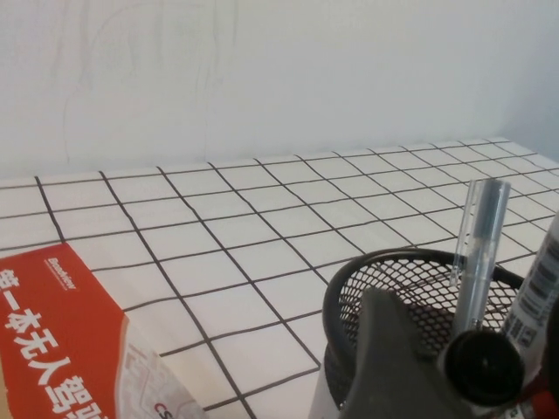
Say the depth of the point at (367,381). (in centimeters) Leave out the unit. 7
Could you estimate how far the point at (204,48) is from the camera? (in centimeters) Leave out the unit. 45
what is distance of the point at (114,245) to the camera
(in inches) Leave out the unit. 15
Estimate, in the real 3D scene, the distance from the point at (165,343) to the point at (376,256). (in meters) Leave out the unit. 0.14
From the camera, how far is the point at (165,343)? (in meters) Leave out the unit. 0.29
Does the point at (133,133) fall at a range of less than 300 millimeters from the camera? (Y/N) N
